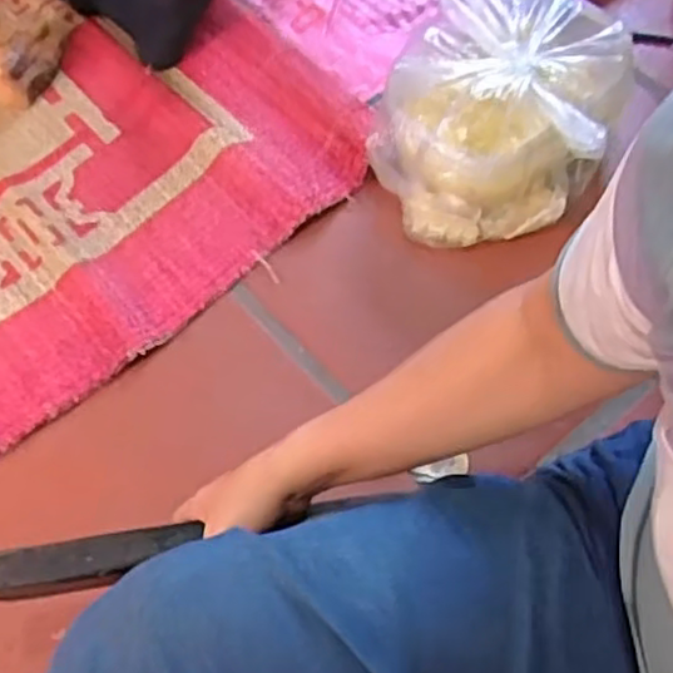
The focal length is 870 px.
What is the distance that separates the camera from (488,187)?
85.6cm

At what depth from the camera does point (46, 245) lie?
91.9cm

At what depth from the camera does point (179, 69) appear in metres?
1.029

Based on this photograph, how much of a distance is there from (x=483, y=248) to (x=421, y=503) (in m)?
0.411

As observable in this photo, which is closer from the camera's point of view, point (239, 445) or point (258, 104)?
point (239, 445)

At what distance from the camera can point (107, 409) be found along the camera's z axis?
813 mm

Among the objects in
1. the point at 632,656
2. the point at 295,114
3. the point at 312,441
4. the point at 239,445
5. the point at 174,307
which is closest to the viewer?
the point at 632,656

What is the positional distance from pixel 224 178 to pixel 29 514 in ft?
1.307

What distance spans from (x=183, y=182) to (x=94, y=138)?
13.2 cm

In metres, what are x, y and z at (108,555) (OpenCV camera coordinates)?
(-0.158, 0.152, 0.609)

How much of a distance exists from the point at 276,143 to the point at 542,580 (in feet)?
2.025

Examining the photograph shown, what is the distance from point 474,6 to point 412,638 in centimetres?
63.6

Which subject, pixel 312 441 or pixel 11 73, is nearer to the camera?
pixel 312 441

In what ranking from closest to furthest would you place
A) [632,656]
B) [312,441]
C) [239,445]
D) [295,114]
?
[632,656], [312,441], [239,445], [295,114]

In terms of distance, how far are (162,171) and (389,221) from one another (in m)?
0.270

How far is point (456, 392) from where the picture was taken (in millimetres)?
520

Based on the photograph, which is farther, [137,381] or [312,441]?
[137,381]

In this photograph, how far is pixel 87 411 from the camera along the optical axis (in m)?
0.815

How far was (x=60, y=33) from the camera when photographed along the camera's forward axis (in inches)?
41.87

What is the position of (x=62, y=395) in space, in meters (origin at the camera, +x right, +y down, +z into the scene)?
(-0.261, 0.056, 0.832)

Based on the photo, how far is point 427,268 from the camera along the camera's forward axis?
0.870 m

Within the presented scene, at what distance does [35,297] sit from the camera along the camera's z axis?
0.903 m

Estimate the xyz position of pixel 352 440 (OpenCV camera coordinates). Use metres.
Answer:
(0.010, 0.066, 0.550)
